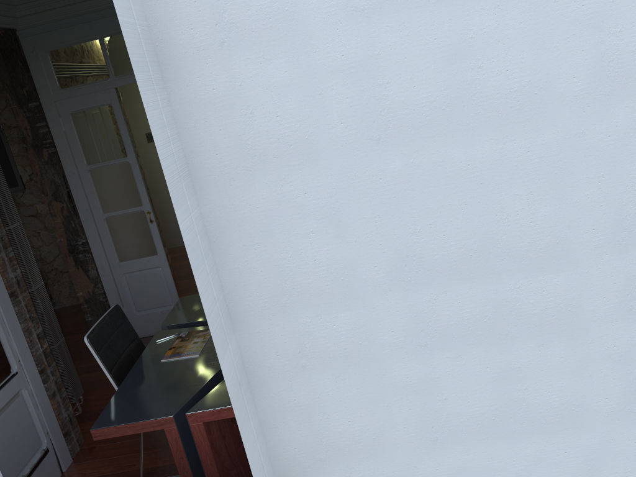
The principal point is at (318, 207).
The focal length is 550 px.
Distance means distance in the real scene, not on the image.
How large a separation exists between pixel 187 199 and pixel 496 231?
2.97 ft

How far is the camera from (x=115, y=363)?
3.00 meters

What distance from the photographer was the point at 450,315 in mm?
1701

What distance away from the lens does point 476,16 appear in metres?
1.47

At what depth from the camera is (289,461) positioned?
1.86 meters

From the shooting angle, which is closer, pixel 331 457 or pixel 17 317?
pixel 331 457

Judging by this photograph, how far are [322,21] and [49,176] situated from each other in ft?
12.8

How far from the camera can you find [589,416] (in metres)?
1.77

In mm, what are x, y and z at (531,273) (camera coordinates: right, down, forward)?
(642, 198, 1655)

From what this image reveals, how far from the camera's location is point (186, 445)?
2506 mm

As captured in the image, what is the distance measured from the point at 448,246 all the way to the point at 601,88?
23.8 inches

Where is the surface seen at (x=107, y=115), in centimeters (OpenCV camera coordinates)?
(-172, -75, 450)

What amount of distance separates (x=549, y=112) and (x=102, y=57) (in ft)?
12.5

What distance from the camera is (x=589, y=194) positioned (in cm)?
159

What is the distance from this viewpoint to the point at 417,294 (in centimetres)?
169

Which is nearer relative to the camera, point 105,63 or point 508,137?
point 508,137

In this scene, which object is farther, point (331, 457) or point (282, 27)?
point (331, 457)

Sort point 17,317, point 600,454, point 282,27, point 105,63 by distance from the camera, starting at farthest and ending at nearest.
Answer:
point 105,63 > point 17,317 > point 600,454 > point 282,27

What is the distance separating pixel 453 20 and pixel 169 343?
8.08ft

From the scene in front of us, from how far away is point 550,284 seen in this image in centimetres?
166

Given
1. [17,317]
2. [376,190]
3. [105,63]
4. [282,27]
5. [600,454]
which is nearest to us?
[282,27]

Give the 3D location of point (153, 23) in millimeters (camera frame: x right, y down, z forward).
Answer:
(-452, -507, 1512)

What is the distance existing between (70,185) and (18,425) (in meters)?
2.16
